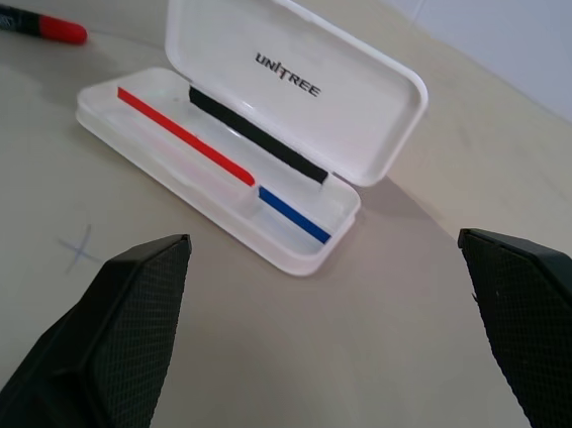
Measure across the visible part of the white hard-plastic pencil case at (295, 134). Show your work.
Physical size ≈ 18.0 cm
Endpoints: (166, 41), (366, 185)
Apparent size = sqrt((366 - 166)^2 + (185 - 41)^2) = 246 px
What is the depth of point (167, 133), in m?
0.28
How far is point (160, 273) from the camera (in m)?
0.08
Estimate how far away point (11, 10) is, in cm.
31.8
